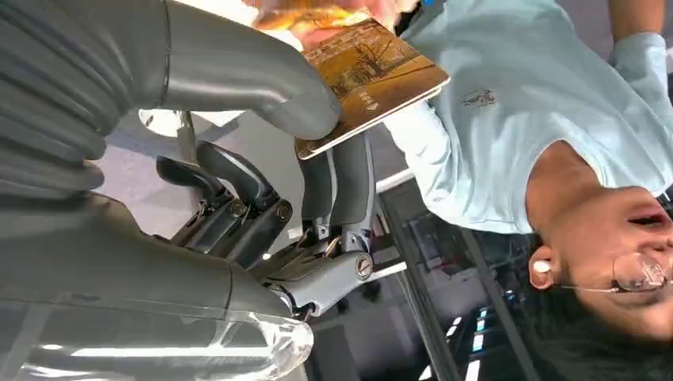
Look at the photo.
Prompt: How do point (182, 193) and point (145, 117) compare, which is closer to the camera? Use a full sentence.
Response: For point (182, 193) versus point (145, 117), closer to the camera is point (145, 117).

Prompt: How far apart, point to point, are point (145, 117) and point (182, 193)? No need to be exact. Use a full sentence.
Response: The real-world distance between point (145, 117) and point (182, 193) is approximately 0.9 m.

